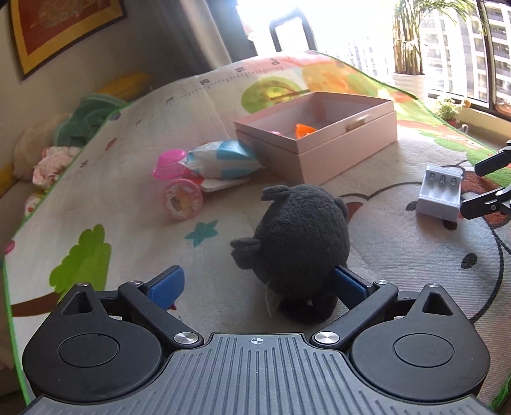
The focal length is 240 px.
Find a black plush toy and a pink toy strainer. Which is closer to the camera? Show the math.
Black plush toy: pixel (295, 248), depth ≈ 13.6 cm
Pink toy strainer: pixel (169, 167), depth ≈ 36.6 cm
Comparison: 13.6 < 36.6
Answer: black plush toy
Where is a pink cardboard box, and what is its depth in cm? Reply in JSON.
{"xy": [355, 125], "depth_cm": 27.8}
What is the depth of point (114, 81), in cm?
86.6
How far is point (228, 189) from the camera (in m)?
0.356
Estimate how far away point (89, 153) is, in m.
0.568
